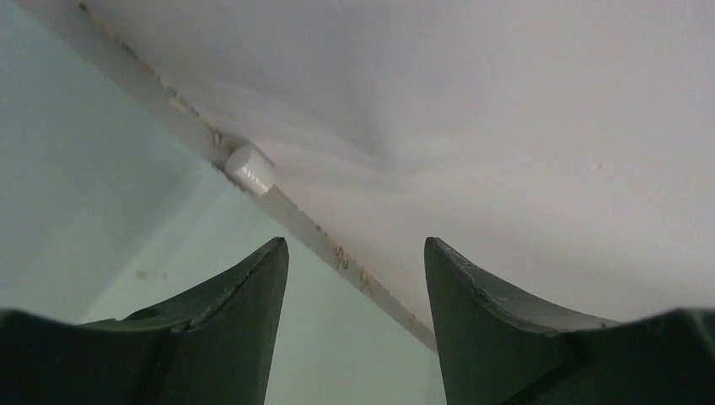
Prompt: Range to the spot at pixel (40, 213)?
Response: around 4.4 in

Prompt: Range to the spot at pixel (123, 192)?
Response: around 5.2 in

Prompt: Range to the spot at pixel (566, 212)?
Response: around 6.3 in

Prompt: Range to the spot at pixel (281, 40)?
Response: around 5.1 in

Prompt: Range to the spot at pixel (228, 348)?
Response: around 3.3 in

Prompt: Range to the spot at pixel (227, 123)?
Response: around 7.0 in

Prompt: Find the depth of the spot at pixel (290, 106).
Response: around 6.1 in

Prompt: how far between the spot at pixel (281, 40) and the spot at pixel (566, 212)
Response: around 5.4 in

